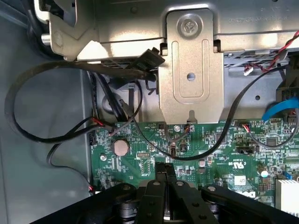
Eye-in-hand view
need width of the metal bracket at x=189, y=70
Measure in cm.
4.7 cm.
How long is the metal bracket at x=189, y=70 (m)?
0.072 m.
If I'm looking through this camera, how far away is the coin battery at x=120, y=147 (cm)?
22.6 cm.
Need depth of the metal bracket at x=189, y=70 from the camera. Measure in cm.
13.6 cm.
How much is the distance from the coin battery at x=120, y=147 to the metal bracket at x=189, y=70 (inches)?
5.2 in.
